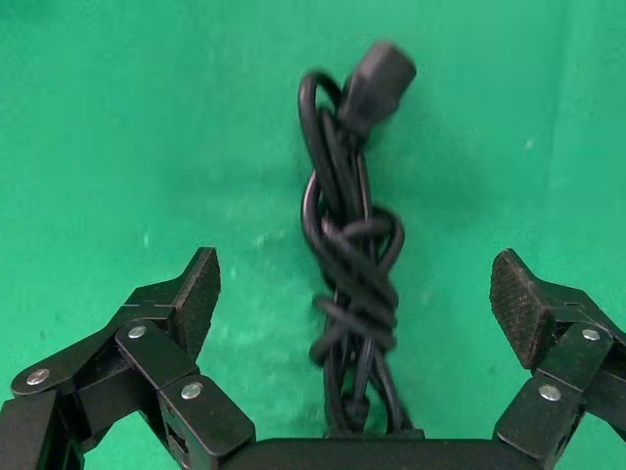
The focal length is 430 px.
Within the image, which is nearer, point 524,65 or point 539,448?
point 539,448

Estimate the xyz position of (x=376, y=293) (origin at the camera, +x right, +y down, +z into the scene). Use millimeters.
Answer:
(31, 29, 210)

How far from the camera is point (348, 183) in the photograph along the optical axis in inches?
8.09

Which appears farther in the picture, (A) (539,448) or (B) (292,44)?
(B) (292,44)

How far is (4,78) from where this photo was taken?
0.230 m

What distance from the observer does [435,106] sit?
23.0cm

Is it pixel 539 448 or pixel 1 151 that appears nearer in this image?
pixel 539 448

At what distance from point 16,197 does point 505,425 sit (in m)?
0.262

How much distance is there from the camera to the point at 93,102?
0.761 ft

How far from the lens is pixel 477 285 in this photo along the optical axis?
0.242m

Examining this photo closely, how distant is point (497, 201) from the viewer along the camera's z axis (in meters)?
0.236

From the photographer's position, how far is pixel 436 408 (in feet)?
0.825

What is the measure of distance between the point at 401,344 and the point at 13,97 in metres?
0.252

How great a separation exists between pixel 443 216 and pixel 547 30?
0.114m

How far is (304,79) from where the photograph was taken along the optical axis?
0.658ft

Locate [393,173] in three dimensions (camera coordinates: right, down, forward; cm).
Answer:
(4.5, -3.4, 23.5)

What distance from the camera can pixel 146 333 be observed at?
0.108 metres

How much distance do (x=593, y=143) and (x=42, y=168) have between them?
304 millimetres

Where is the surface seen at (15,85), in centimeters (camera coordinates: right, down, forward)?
(-15.7, -7.9, 23.1)

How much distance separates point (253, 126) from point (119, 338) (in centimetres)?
15.3

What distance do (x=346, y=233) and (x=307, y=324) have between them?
0.070 metres
